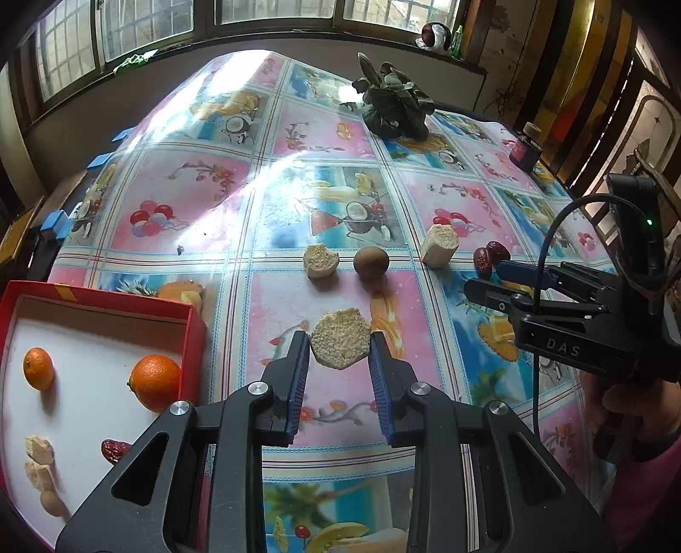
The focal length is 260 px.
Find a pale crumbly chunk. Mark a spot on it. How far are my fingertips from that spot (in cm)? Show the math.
Where the fingertips would meet: pixel (336, 346), depth ≈ 13.1 cm
Pale crumbly chunk: pixel (339, 338), depth ≈ 11.7 cm
Ahead = object depth - fingertip depth = 11.7 - 13.1 = -1.4 cm
Right of the fingertips ≈ 0.1 cm
Down from the fingertips ≈ -0.7 cm
Straight-line distance = sqrt(ahead^2 + right^2 + down^2) = sqrt((-1.4)^2 + 0.1^2 + (-0.7)^2) = 1.6 cm
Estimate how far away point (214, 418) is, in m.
0.065
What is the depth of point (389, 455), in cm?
12.9
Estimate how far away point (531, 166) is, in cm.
36.7
